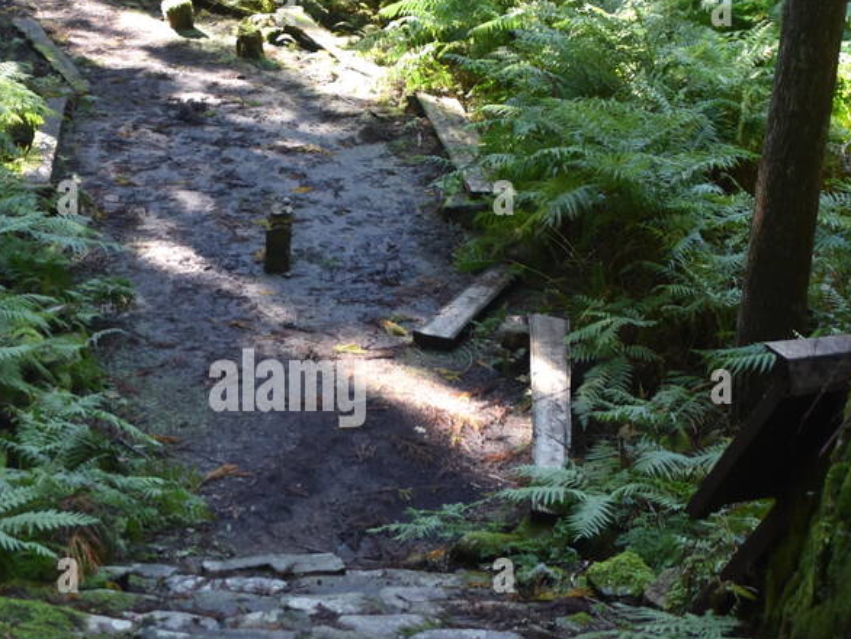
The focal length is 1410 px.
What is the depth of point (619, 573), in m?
7.152
